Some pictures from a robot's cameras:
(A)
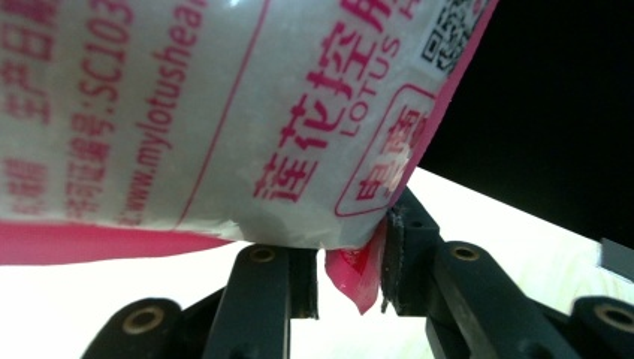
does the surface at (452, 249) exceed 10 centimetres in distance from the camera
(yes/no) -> no
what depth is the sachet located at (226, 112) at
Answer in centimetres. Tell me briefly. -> Looks like 4.7 centimetres.
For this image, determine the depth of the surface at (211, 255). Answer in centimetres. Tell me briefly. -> Around 18.6 centimetres.
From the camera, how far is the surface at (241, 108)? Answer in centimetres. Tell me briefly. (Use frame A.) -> 4.7 centimetres or so.
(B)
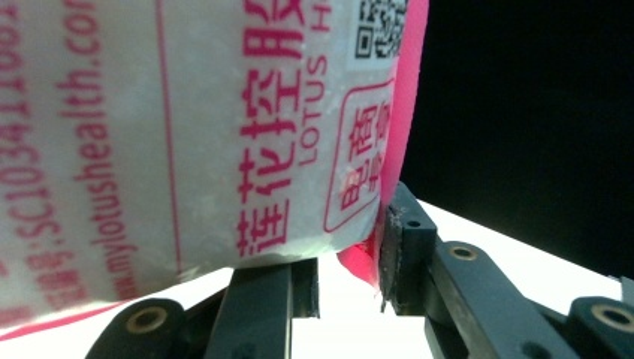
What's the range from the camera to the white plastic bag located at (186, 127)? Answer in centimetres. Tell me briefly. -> Roughly 4.7 centimetres.
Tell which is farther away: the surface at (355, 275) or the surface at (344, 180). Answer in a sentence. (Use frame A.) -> I think the surface at (355, 275).
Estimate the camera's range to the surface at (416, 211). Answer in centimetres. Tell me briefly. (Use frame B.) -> About 8.1 centimetres.
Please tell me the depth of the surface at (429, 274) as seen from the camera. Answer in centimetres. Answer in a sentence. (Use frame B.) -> It's 7.5 centimetres away.
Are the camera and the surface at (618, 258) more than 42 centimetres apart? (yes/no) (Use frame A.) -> no
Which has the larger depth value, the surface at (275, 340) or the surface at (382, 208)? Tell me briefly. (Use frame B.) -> the surface at (382, 208)
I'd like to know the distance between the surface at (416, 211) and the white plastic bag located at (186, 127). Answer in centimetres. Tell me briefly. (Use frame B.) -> Estimated: 5.7 centimetres.
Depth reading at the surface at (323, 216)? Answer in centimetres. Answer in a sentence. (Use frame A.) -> I'd estimate 6.6 centimetres.
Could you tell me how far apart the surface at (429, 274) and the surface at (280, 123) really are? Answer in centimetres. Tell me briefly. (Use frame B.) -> Roughly 5.0 centimetres in a straight line.
